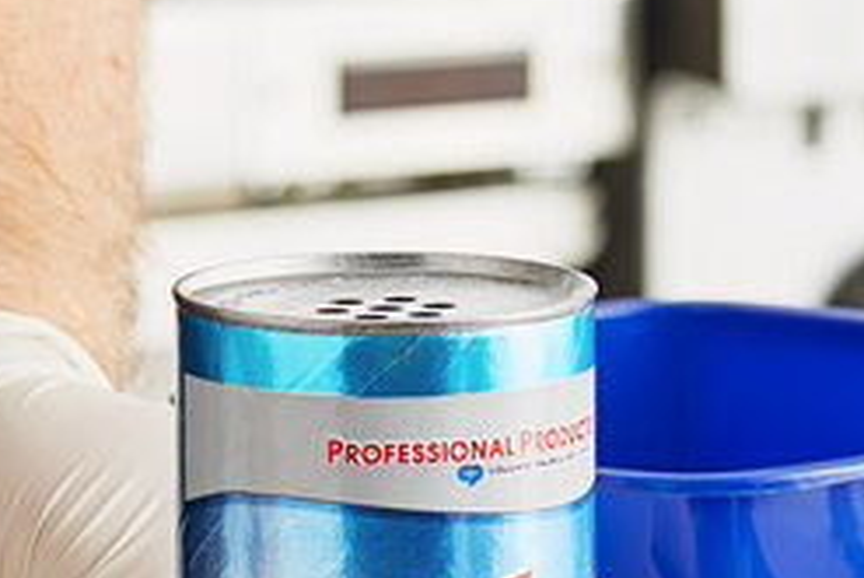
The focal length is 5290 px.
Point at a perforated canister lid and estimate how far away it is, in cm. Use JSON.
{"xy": [386, 292], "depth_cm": 92.3}
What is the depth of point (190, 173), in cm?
168.0
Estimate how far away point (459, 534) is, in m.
0.91
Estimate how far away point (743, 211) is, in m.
1.76
